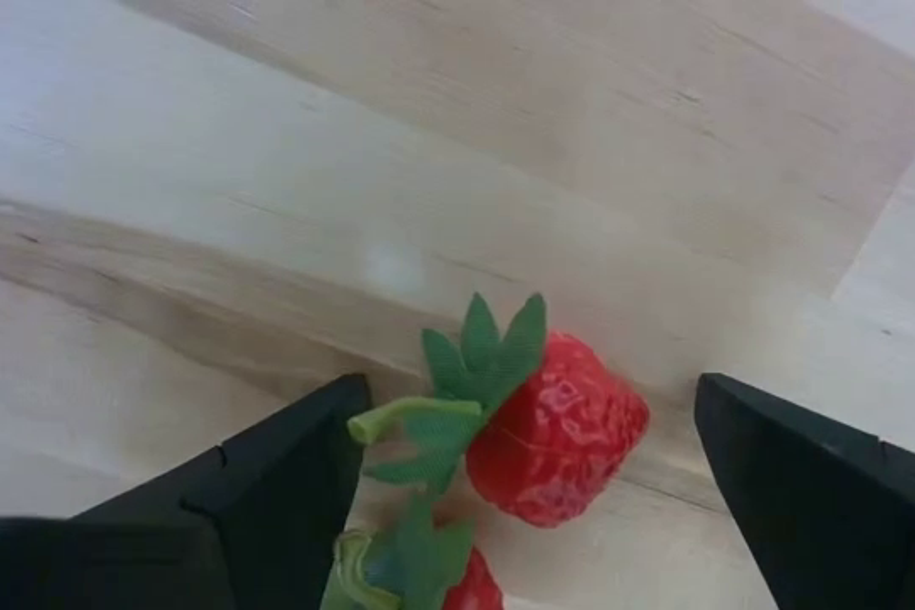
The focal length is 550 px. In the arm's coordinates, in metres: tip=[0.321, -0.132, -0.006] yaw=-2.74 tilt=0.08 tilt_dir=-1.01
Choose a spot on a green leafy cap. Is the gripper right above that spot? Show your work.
Green leafy cap: pixel (495, 370)
Spot straight below the gripper: (549, 395)
Error right in the image ≈ -0.010 m
Error up in the image ≈ 0.010 m
Image right, in the arm's axes = (cos(yaw), sin(yaw)) = (cos(-2.74), sin(-2.74)) = (-0.920, -0.391)
Image up, in the arm's axes = (-sin(yaw), cos(yaw)) = (0.391, -0.920)
Move = error right · image right + error up · image up = -0.010 · (-0.920, -0.391) + 0.010 · (0.391, -0.920) = (0.013, -0.005) m
Goal = tip + move = (0.321, -0.132) + (0.013, -0.005) = (0.334, -0.137) m
Distance to move = √(0.013² + (-0.005)²) = 0.014 m
Lined up (within 0.02 m)? 0.014 < 0.02, so yes
